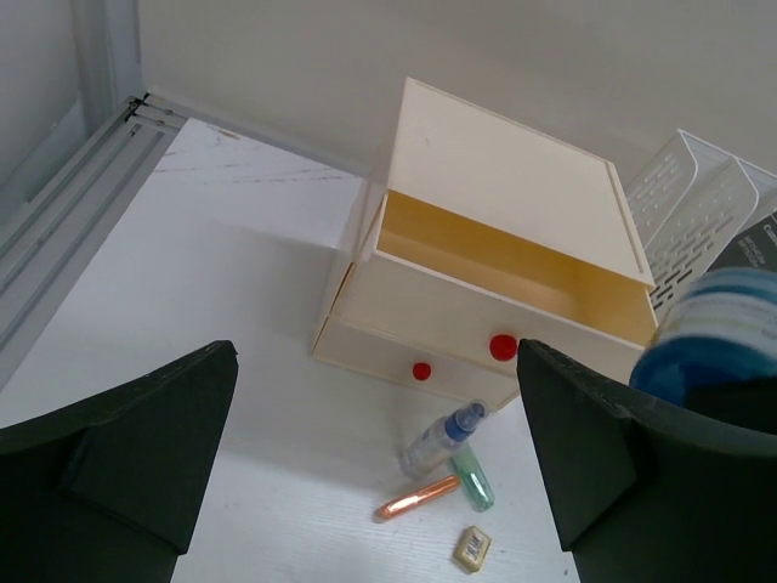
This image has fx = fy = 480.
Q1. If you covered the half of the photo that does show the jar seen at (715, 333), which half would stay visible, left or right?
A1. left

Q2. If I poke the left side of the jar seen at (715, 333), as seen in the image, does it move closer to the green tube seen at (471, 477)?
A2. no

Q3. If a scanner read this picture from top to bottom, which of the jar seen at (715, 333) or the small yellowish tag seen at (471, 549) would get scanned first?
A3. the jar

Q4. If the photo is trimmed a little at a time from the bottom, which of the jar seen at (715, 333) or the orange pen seen at (418, 498) gets cut off first?
A4. the orange pen

